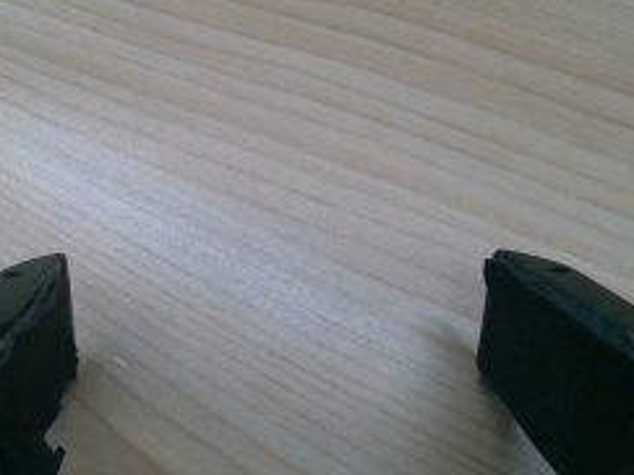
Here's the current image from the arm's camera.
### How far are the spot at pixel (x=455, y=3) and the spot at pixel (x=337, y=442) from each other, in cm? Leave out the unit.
12.3

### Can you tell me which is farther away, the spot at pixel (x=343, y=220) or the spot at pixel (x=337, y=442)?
spot at pixel (x=343, y=220)

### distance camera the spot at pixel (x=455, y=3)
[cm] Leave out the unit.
16.3

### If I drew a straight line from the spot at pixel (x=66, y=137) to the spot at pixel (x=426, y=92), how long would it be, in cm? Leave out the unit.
8.8

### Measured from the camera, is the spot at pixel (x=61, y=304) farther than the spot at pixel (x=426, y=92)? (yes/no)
No

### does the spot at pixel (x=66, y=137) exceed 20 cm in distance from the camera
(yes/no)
No

